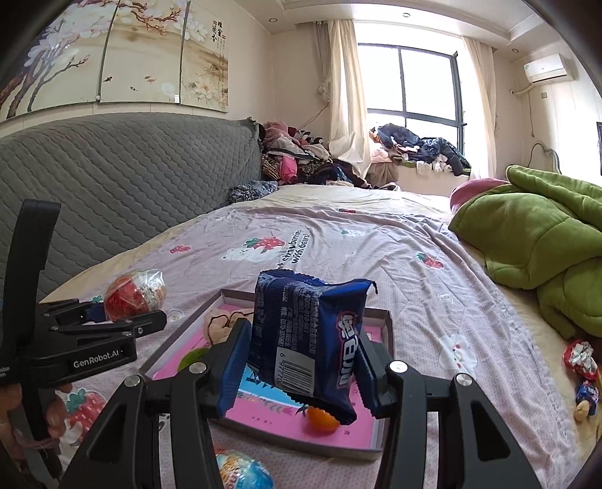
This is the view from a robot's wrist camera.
Need to know if the point at <178, 277> is further from the camera than the point at <209, 118>. -> No
So how far away from us is the point at <382, 159> in this picture? In feet, please. -> Roughly 7.7 feet.
Figure out whether the point at <410, 107> or the point at <303, 174> is nearer the camera. -> Closer: the point at <303, 174>
